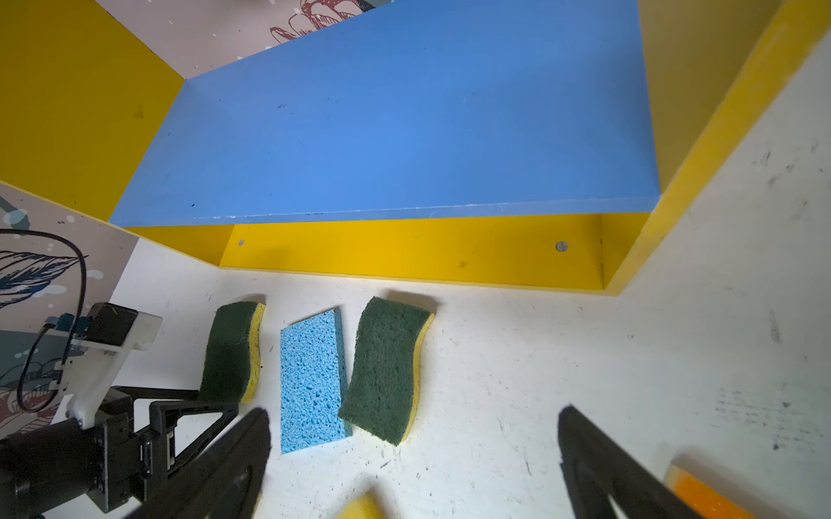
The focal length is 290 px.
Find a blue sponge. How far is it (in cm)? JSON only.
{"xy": [313, 368], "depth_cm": 30.9}
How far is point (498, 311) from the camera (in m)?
0.272
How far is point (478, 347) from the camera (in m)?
0.267
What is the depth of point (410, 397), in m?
0.253
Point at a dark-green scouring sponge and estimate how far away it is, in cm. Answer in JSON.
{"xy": [379, 406], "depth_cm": 26.0}
